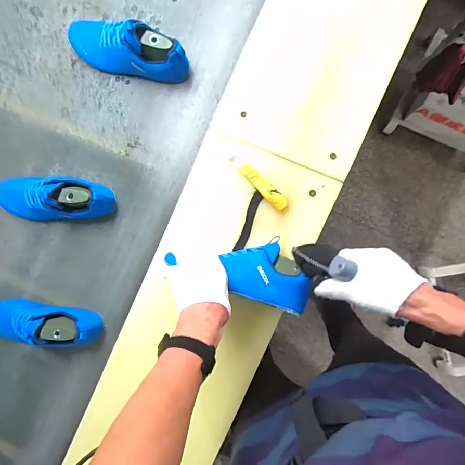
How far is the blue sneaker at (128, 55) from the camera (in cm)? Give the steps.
Edge pixels: (68, 37), (188, 59)
Actual span across the line of sight: about 24.0 cm
Apparent span = sqrt((188 - 68)^2 + (59 - 37)^2) = 122 px
Focal length: about 320 px
Depth = focal length * actual span / apparent span = 320 * 24.0 / 122 = 63.0 cm
